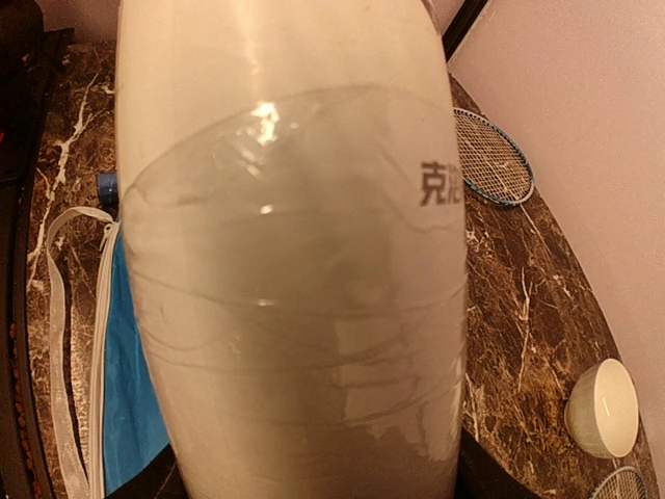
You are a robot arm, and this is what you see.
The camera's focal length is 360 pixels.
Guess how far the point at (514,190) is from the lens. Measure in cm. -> 50.0 cm
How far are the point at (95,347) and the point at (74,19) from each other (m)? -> 0.492 m
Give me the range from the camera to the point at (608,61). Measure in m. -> 0.388 m
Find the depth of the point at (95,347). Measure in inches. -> 8.2 in
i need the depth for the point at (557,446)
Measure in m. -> 0.301 m
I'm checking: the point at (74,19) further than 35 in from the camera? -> no
